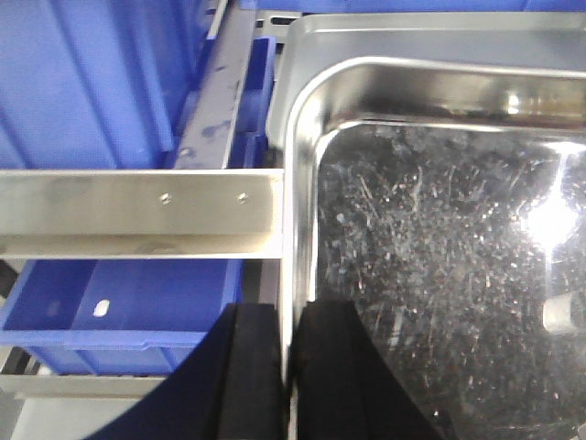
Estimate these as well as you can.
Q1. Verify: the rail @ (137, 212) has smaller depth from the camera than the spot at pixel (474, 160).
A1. no

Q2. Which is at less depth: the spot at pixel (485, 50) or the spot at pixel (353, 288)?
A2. spot at pixel (353, 288)

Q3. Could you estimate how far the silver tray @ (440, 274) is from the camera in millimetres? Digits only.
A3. 186

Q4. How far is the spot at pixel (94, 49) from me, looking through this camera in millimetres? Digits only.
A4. 311

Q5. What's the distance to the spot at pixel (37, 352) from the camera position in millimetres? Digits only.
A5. 810

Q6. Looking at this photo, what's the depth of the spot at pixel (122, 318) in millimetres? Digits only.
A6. 889

